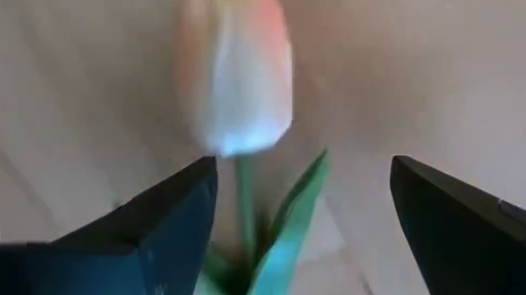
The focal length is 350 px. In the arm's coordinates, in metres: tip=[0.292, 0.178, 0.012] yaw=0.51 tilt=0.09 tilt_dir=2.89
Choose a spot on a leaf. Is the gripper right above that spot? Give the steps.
Leaf: at (290, 212)
Going straight down, the gripper lands at: (306, 149)
Gap right in the picture: about -0.006 m
Gap up in the picture: about -0.024 m
Picture right, in the arm's axes = (cos(yaw), sin(yaw)) = (cos(0.51), sin(0.51)) = (0.873, 0.488)
Picture up, in the arm's axes = (-sin(yaw), cos(yaw)) = (-0.488, 0.873)
Move = gap right * picture right + gap up * picture up = -0.006 * (0.873, 0.488) + (-0.024) * (-0.488, 0.873) = (0.006, -0.024) m
Goal = tip + move = (0.292, 0.178) + (0.006, -0.024) = (0.298, 0.154) m
Distance to move = sqrt(0.006^2 + (-0.024)^2) = 0.025 m
Lined up (within 0.02 m)? 0.025 >= 0.02, so no
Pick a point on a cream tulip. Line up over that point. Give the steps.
Cream tulip: at (233, 67)
Going straight down, the gripper lands at: (306, 149)
Gap right in the picture: about -0.022 m
Gap up in the picture: about 0.033 m
Picture right, in the arm's axes = (cos(yaw), sin(yaw)) = (cos(0.51), sin(0.51)) = (0.873, 0.488)
Picture up, in the arm's axes = (-sin(yaw), cos(yaw)) = (-0.488, 0.873)
Move = gap right * picture right + gap up * picture up = -0.022 * (0.873, 0.488) + 0.033 * (-0.488, 0.873) = (-0.035, 0.018) m
Goal = tip + move = (0.292, 0.178) + (-0.035, 0.018) = (0.257, 0.196) m
Distance to move = sqrt((-0.035)^2 + 0.018^2) = 0.039 m
Already lined up (within 0.02 m)? 0.039 >= 0.02, so no
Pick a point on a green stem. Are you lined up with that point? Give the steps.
Green stem: at (243, 162)
Going straight down, the gripper lands at: (306, 149)
Gap right in the picture: about -0.023 m
Gap up in the picture: about -0.006 m
Picture right, in the arm's axes = (cos(yaw), sin(yaw)) = (cos(0.51), sin(0.51)) = (0.873, 0.488)
Picture up, in the arm's axes = (-sin(yaw), cos(yaw)) = (-0.488, 0.873)
Move = gap right * picture right + gap up * picture up = -0.023 * (0.873, 0.488) + (-0.006) * (-0.488, 0.873) = (-0.017, -0.016) m
Goal = tip + move = (0.292, 0.178) + (-0.017, -0.016) = (0.275, 0.162) m
Distance to move = sqrt((-0.017)^2 + (-0.016)^2) = 0.023 m
Lined up (within 0.02 m)? 0.023 >= 0.02, so no
